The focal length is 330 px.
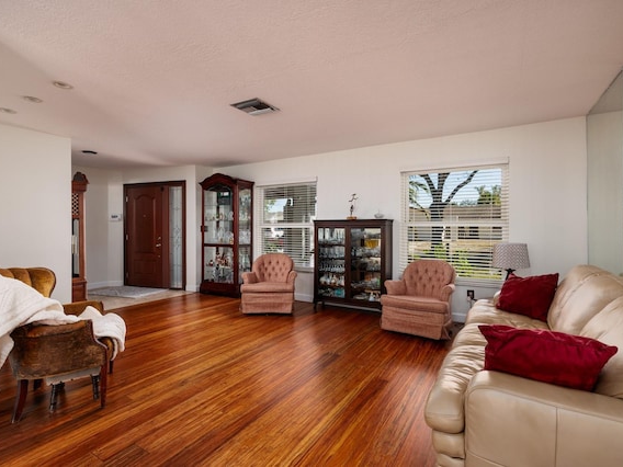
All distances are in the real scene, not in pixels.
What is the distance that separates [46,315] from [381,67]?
289cm

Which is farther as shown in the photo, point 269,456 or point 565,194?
point 565,194

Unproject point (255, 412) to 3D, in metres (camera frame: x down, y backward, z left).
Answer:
(1.19, -2.19, 0.37)

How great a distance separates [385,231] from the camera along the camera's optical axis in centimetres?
463

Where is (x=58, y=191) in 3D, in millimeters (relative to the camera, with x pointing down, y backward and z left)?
(-581, -4593, 3472)

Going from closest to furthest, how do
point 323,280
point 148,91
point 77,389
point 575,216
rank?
1. point 77,389
2. point 148,91
3. point 575,216
4. point 323,280

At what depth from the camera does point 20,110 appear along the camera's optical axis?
11.9 ft

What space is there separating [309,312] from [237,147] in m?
2.78

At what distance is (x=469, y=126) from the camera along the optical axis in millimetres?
4061

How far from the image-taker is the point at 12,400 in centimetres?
240

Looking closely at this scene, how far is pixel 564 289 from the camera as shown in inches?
102

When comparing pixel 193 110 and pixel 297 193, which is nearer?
pixel 193 110

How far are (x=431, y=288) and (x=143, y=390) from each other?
10.8 ft

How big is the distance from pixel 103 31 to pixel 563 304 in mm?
3724

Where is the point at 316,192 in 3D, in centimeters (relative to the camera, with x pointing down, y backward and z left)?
(-71, -565, -9)

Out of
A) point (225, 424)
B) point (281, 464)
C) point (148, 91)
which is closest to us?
point (281, 464)

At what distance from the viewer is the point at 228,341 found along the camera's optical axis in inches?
143

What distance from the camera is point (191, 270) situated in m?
6.66

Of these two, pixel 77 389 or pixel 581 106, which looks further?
pixel 581 106

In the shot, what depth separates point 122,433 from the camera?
6.47 feet

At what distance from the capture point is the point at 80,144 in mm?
4975

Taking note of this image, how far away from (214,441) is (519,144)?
4.46 m

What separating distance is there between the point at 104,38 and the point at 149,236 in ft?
17.7
